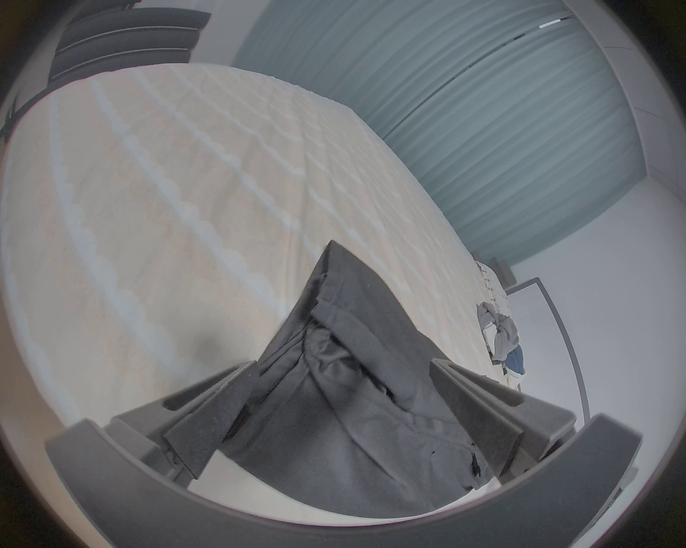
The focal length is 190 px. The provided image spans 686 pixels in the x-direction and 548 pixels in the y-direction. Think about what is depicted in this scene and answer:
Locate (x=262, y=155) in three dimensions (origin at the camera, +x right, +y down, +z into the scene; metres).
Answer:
(-0.100, -0.150, 0.199)

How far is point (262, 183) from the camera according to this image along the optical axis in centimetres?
17.9

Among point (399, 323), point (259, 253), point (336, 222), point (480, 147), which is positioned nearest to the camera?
point (259, 253)

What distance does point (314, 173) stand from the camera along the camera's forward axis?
0.837ft

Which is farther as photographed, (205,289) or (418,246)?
(418,246)

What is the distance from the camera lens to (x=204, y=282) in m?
0.10

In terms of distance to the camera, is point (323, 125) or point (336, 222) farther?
point (323, 125)

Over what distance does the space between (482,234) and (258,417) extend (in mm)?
1946

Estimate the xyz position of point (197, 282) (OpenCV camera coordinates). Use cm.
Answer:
(-9.3, 0.6, 10.2)

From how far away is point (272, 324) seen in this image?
0.13 meters

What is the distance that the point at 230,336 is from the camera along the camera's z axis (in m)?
0.10

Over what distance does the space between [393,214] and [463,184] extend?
132.3 centimetres

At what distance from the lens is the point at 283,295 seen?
5.63 inches

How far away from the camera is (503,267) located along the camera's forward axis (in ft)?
4.79

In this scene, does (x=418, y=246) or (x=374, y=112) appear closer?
(x=418, y=246)

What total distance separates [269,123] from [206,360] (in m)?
0.34

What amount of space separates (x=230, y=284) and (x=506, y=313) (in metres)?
1.37

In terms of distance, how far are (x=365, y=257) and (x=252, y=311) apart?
0.540 ft

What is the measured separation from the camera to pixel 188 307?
3.61 inches

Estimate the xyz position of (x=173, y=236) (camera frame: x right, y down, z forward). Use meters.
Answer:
(-0.116, -0.026, 0.099)

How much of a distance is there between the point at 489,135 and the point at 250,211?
5.494ft

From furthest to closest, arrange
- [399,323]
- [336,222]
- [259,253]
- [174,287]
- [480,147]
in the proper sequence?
[480,147] → [336,222] → [399,323] → [259,253] → [174,287]

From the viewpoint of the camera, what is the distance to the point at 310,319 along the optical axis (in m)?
0.14
